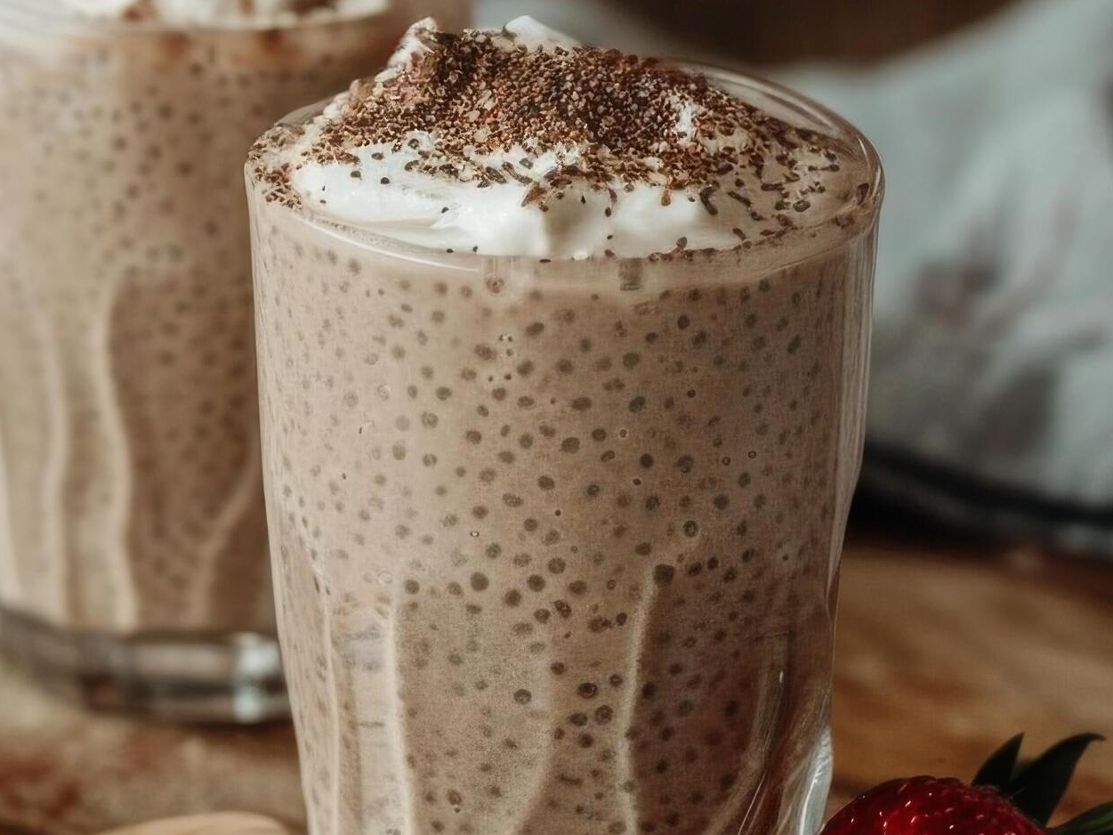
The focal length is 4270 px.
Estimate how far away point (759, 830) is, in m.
0.549
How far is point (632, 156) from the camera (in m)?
0.513
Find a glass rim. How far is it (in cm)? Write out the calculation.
Position in the image: (615, 263)
Edges: (249, 214), (888, 182)
Apparent size = √((888 − 249)² + (214 − 182)²) = 640 px
Physical size ≈ 7.6 cm
Distance = focal length × physical size ÷ apparent size = 4270 × 7.6 ÷ 640 = 50.7 cm
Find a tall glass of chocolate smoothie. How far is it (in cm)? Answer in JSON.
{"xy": [560, 521], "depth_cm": 51.2}
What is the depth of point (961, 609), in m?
0.680
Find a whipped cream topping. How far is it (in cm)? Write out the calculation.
Position in the image: (560, 155)
Edges: (266, 138), (871, 171)
Apparent size = √((871 − 266)² + (171 − 138)²) = 606 px
Physical size ≈ 7.4 cm
Distance = focal length × physical size ÷ apparent size = 4270 × 7.4 ÷ 606 = 52.1 cm
